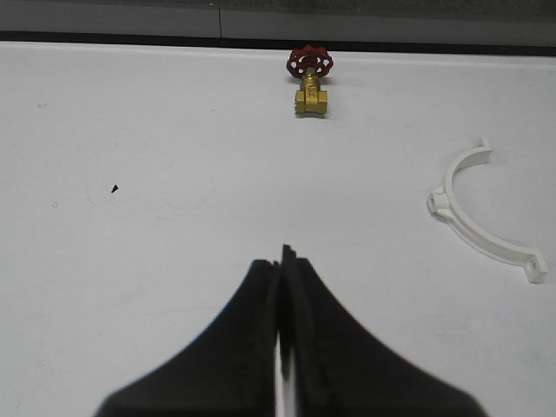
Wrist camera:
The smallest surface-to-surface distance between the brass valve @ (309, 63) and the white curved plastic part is 13.6 cm.
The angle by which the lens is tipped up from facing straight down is 36 degrees.
